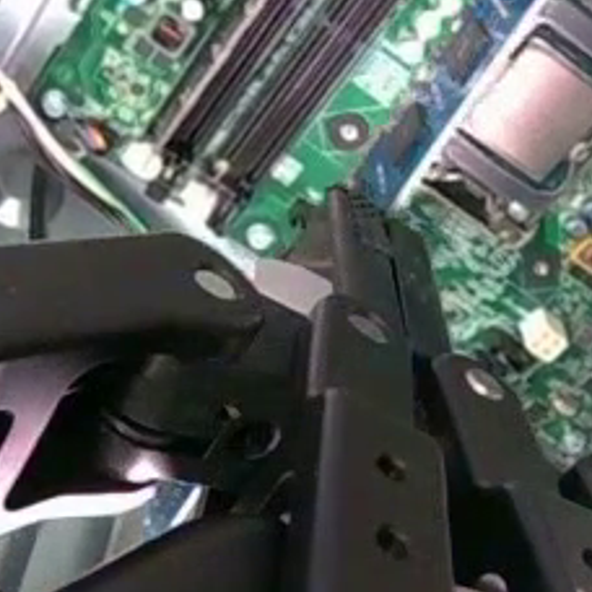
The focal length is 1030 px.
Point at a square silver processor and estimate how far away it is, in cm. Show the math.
Location: (549, 105)
Endpoints: (504, 159), (576, 66)
Span in pixels = √((576 - 504)² + (159 - 66)²) = 118 px
Actual span ≈ 3.2 cm
Depth = focal length · actual span / span in pixels = 1030 · 3.2 / 118 = 27.9 cm
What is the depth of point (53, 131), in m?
0.301
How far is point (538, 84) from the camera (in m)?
0.283
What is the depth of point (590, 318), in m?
0.329
